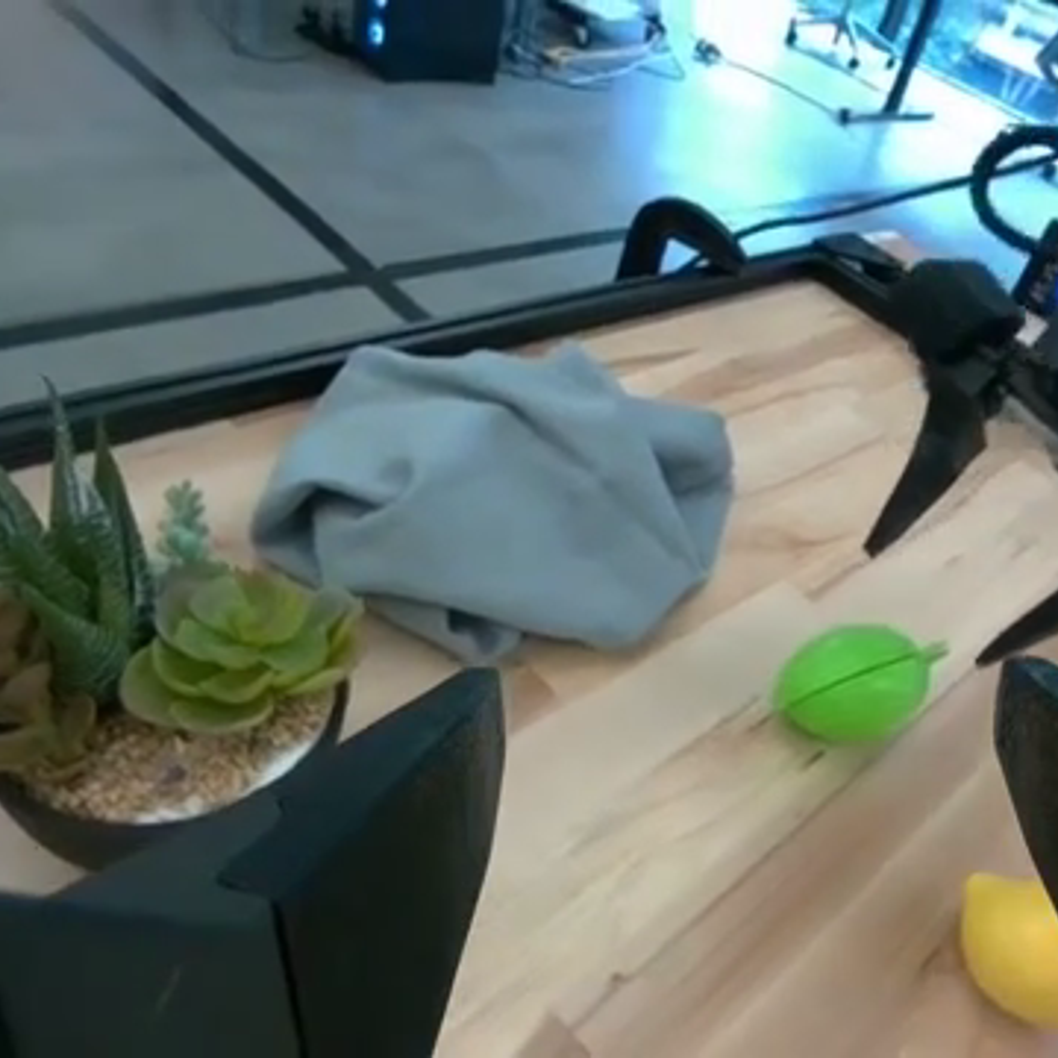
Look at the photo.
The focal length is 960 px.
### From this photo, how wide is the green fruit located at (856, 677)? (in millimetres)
approx. 58 mm

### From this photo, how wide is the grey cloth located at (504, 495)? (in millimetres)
approx. 199 mm

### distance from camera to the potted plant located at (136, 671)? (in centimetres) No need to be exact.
approx. 27 cm

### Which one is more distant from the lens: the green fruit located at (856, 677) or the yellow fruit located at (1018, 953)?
the green fruit

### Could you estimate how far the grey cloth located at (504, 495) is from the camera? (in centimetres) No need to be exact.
approx. 40 cm

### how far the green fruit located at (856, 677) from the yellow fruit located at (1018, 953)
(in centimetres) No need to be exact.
approx. 12 cm

